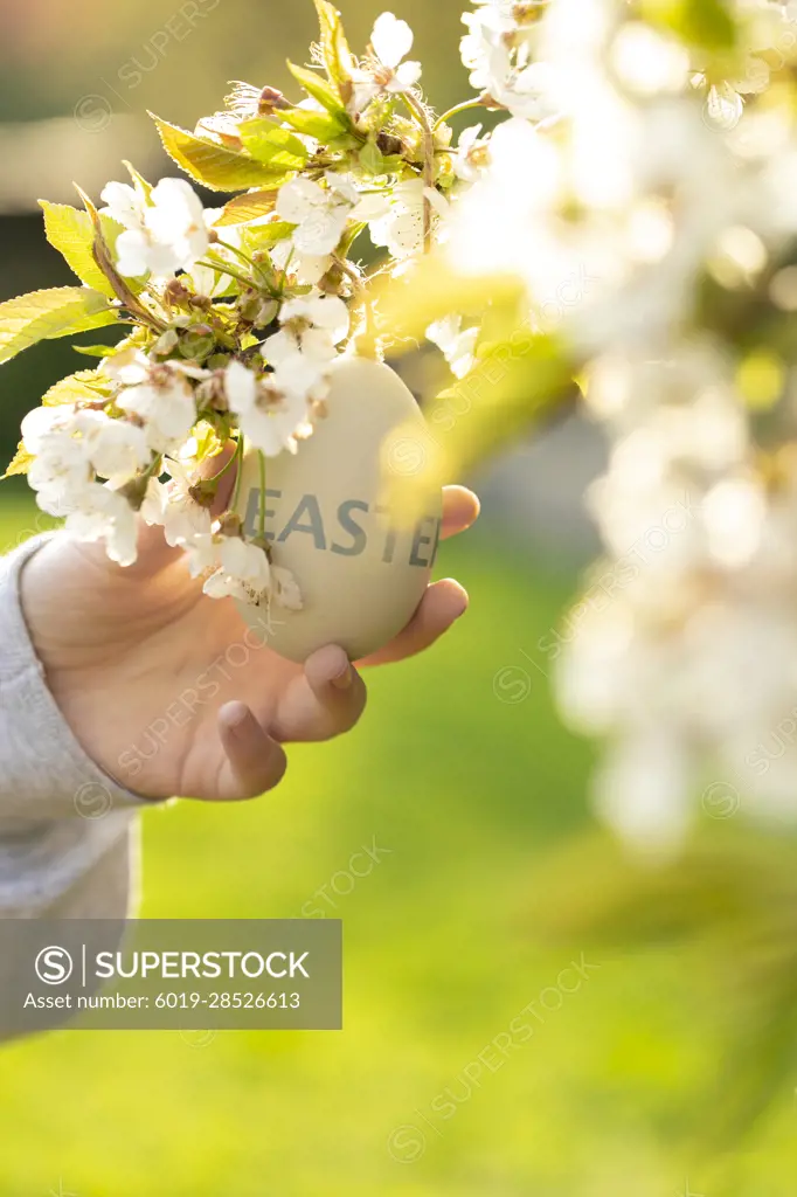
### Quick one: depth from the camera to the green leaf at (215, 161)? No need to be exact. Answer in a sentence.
That's 37 centimeters.

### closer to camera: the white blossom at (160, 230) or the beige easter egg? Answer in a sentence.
The white blossom is the nearer one.

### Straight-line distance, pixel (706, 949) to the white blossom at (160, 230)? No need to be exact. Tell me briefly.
Close to 19 centimeters.

